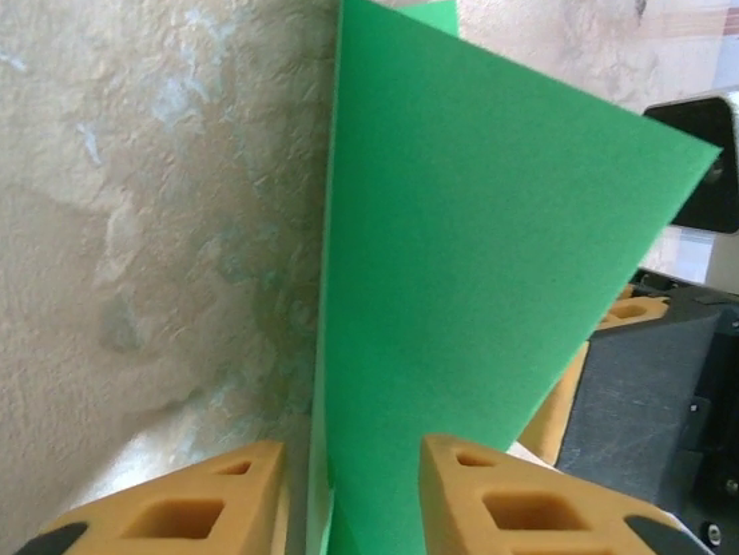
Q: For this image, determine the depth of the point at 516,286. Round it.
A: 9cm
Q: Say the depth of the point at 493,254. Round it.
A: 9cm
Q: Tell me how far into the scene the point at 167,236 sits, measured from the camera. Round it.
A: 9cm
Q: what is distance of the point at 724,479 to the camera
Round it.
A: 15cm
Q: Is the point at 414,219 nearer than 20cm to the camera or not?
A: yes
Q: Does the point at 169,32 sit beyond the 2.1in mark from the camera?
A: yes
